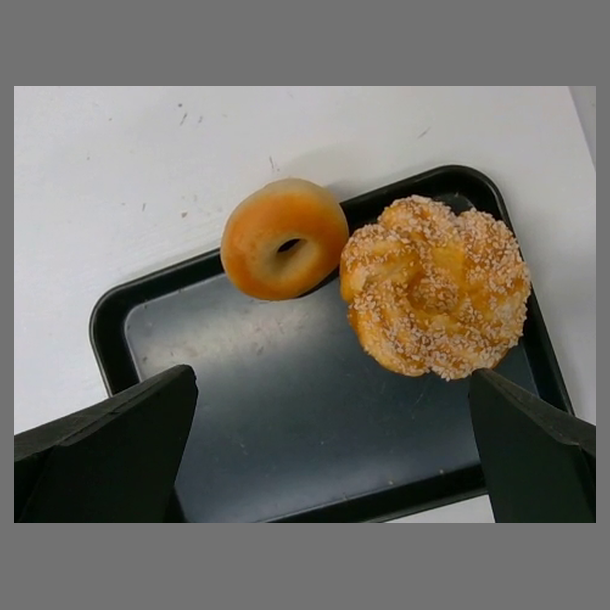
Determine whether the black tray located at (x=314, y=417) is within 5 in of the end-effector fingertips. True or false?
False
